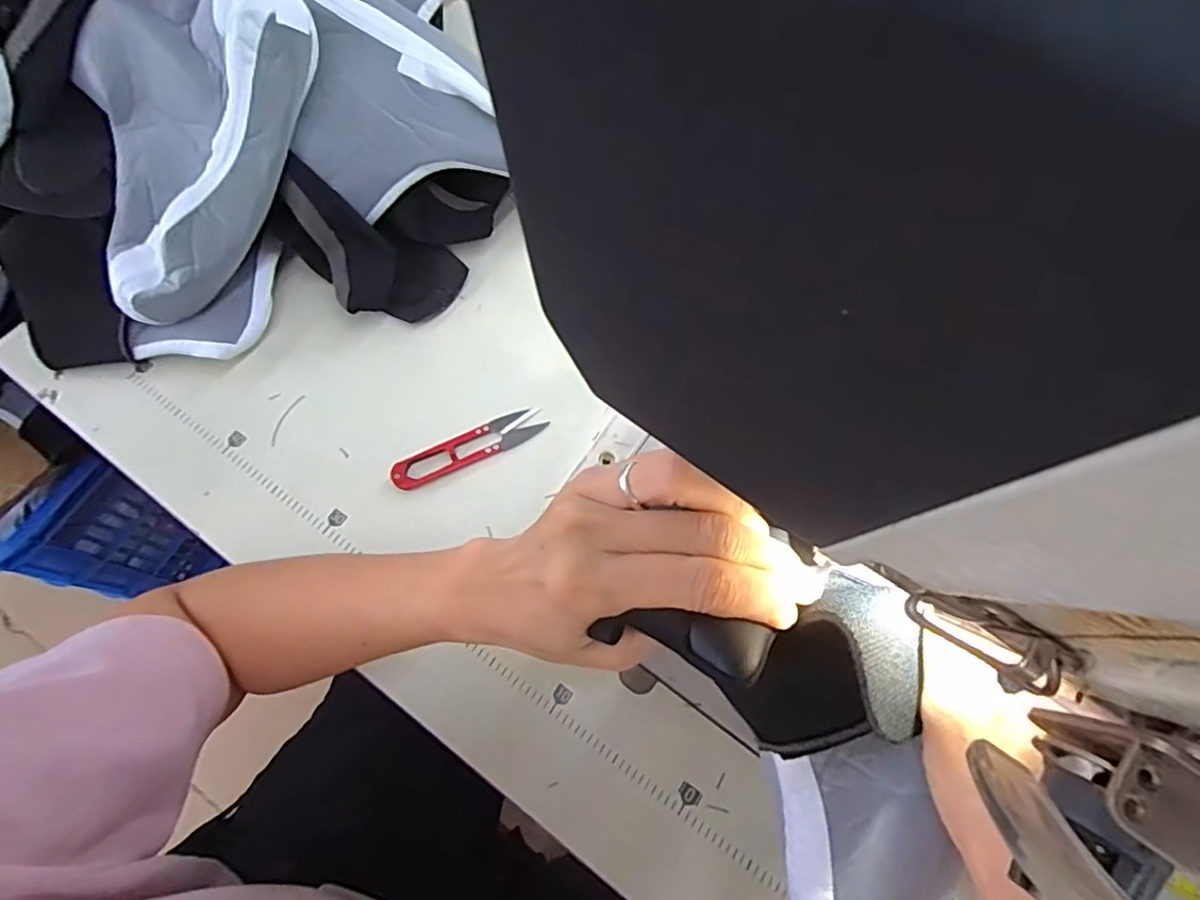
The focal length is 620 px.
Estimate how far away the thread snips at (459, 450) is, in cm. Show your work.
Edges: (394, 486), (547, 421)
Real span ≈ 12.4 cm
Apparent span = √((547 - 394)² + (486 - 421)²) = 166 px
Distance = focal length · real span / apparent span = 620 · 12.4 / 166 = 46.3 cm
